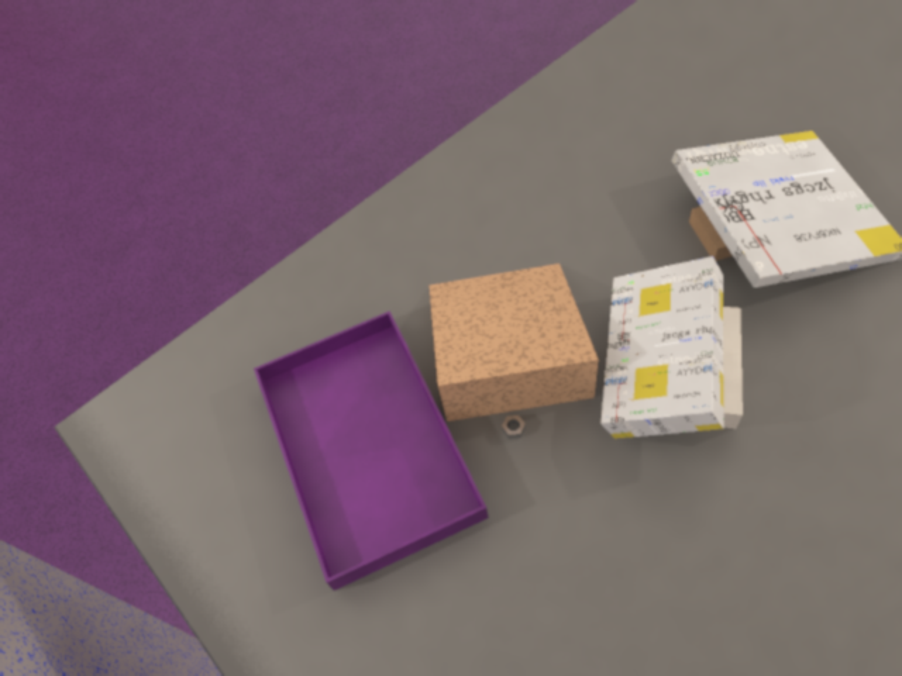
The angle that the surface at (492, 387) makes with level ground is 90 degrees.
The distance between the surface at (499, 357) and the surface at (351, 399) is 134 millimeters.
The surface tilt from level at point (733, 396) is 0 degrees.
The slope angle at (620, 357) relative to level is 27 degrees.
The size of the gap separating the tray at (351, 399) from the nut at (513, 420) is 40 millimeters.
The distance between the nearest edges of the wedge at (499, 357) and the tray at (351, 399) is 4 millimeters.
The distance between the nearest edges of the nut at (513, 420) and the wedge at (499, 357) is 8 millimeters.
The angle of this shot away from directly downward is 33 degrees.
